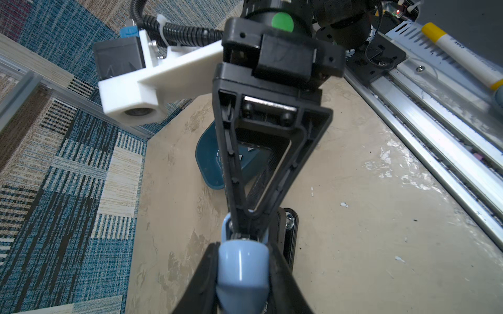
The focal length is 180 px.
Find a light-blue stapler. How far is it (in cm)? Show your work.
Pixel: (242, 274)
Edge pixels: (217, 276), (269, 276)
Size in pixels = 269 - 217 = 52 px
Actual size ~ 2.1 cm
Distance = focal length * actual size / size in pixels = 180 * 2.1 / 52 = 7.3 cm
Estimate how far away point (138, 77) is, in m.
0.111
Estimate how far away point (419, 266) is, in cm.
20.4
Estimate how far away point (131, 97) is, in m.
0.112
